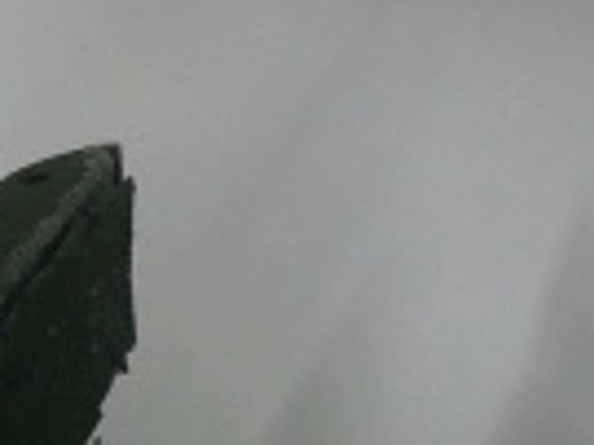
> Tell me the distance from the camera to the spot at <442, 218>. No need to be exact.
6 inches
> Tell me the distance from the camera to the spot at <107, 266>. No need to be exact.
4 inches
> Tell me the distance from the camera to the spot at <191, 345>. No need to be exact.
6 inches
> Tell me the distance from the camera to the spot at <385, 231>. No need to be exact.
6 inches
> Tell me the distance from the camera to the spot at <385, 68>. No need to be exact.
7 inches
